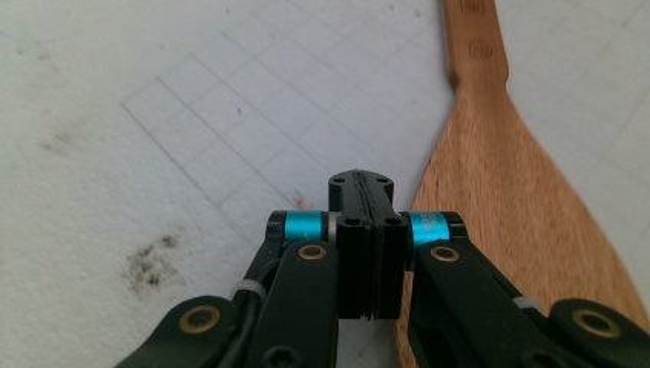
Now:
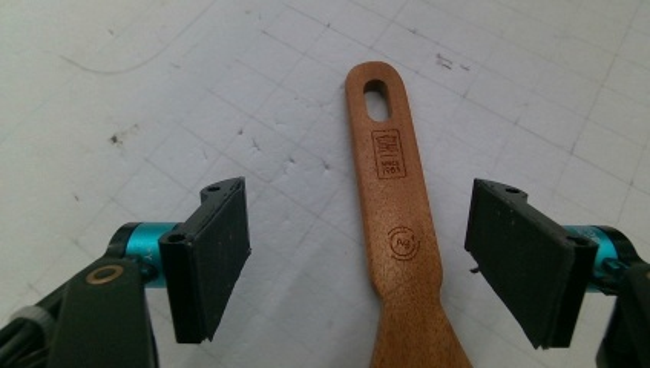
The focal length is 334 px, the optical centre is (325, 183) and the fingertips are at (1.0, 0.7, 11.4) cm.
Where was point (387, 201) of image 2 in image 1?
[467, 25]
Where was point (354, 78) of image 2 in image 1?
out of view
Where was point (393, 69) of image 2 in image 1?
out of view
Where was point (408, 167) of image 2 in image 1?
[485, 7]
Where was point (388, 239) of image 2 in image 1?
[467, 45]
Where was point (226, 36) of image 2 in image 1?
out of view
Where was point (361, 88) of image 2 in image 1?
out of view
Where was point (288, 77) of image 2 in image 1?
out of view
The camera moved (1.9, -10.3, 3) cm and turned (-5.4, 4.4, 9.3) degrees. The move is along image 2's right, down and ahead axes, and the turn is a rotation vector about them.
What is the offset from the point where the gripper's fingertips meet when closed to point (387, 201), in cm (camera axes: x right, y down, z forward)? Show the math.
In image 1: (467, 25)
Lens distortion: small
With the camera's turn undone = (467, 25) rotated by (5.4, -4.4, -9.3) degrees = (414, -30)
Shift in y = -30 - 201 = -231 px
Pixels from centre = -30 - 183 = -213 px
Depth = (focal length * move down - pixels from centre * move ahead) / shift = (334 * (-10.3) - (-213) * 3) / (-231) = (-3440.2 - (-639)) / (-231) = -2801.2 / (-231) = 12.1 cm
Right of the camera = (x - centre x) * depth / focal length = (387 - 325) * 12.1 / 334 = 2.2 cm
Down from the camera = (y - centre y) * depth / focal length = (201 - 183) * 12.1 / 334 = 0.7 cm
Offset = (right, down, depth) - fingertips = (2.2, 0.7, 12.1) - (1.0, 0.7, 11.4) = (1.2, 0.0, 0.7) cm
If I closed now, would that point be between the fingertips? maybe
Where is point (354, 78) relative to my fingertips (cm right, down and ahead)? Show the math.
In image 1: out of view, so can't triangulate
Estimated depth ~ 13.9 cm
Right of the camera = (x - centre x) * depth / focal length = (354 - 325) * 13.9 / 334 = 1.2 cm
Down from the camera = (y - centre y) * depth / focal length = (78 - 183) * 13.9 / 334 = -4.4 cm
Offset = (right, down, depth) - fingertips = (1.2, -4.4, 13.9) - (1.0, 0.7, 11.4) = (0.2, -5.1, 2.5) cm
If I closed now, would that point be between the fingertips? no
